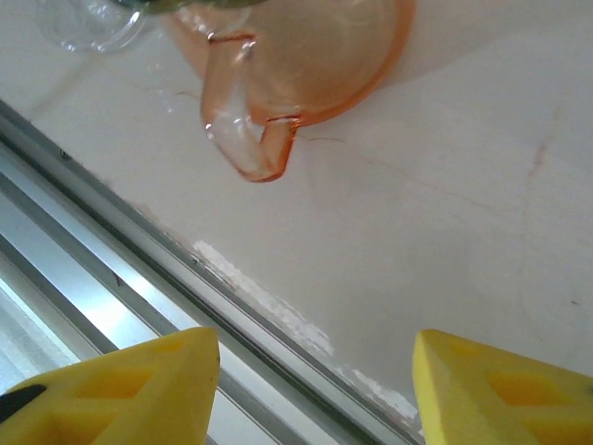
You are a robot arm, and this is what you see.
<question>Would the claim 'the metal rail seen at <117, 270> sits to the left of the orange cup seen at <294, 45> from the camera's view' be a mistake?</question>
<answer>no</answer>
<question>If a flashlight at the metal rail seen at <117, 270> were aimed straight at the orange cup seen at <294, 45>, which way across the photo would its beam point, right or left?</question>
<answer>right</answer>
